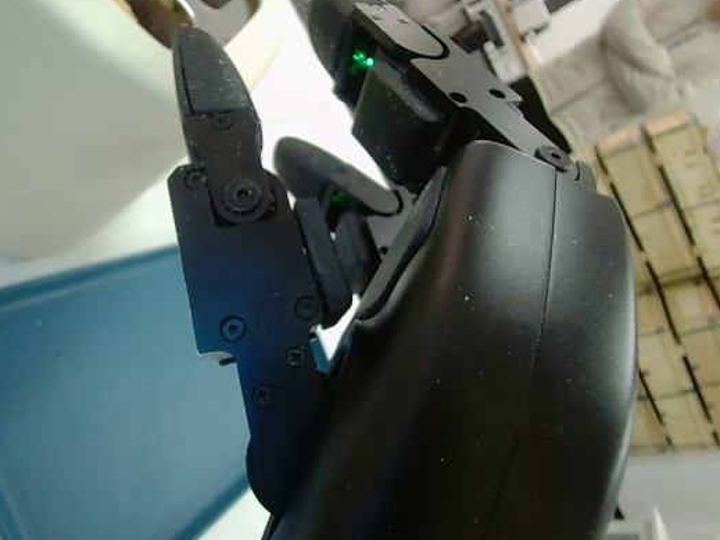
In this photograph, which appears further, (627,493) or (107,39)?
(627,493)

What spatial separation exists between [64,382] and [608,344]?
0.24 m

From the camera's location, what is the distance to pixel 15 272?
0.672 ft

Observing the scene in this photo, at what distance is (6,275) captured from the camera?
0.660 ft

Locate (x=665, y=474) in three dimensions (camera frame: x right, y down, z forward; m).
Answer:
(1.916, 1.277, 2.787)

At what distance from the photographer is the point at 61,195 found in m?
0.17

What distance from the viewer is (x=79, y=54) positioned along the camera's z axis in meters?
0.11

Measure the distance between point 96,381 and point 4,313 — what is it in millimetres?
56

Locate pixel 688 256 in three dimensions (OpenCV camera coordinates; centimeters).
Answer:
(175.6, -7.8, 230.7)

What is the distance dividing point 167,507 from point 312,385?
0.22 metres

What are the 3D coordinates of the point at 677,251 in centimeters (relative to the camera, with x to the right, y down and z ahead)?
(171.5, -10.2, 233.0)

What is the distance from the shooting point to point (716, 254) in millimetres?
2235

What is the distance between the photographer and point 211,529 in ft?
0.81

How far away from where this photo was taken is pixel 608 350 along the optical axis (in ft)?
0.21

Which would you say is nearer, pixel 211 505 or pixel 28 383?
pixel 28 383

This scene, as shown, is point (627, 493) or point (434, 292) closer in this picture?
point (434, 292)

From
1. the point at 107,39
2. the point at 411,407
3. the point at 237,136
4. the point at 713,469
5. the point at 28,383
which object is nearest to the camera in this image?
the point at 411,407

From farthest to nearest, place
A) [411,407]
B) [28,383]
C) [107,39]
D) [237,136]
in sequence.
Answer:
[28,383] → [107,39] → [237,136] → [411,407]

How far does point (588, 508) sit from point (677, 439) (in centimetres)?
335.3

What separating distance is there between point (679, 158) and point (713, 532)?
2303 mm

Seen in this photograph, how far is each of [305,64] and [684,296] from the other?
265.6 centimetres

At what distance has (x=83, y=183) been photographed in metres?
0.16

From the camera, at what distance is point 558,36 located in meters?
2.51
